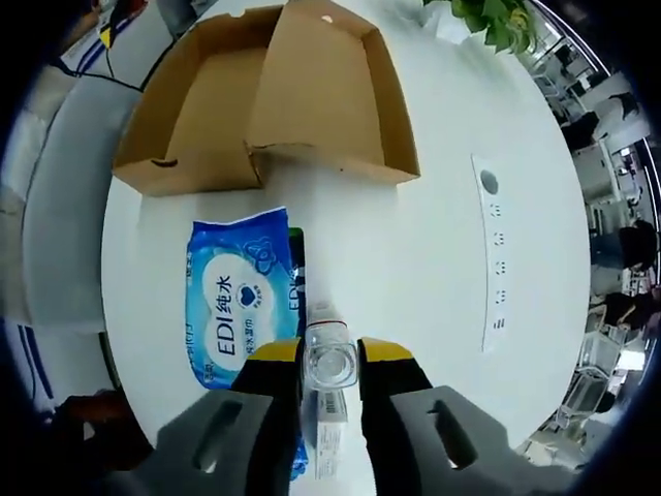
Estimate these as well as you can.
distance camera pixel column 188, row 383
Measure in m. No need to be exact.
0.19
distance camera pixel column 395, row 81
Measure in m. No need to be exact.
0.21
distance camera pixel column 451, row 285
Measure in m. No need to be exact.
0.23
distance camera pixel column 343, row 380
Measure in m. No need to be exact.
0.09
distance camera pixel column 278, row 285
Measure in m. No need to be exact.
0.18
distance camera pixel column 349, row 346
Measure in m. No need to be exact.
0.10
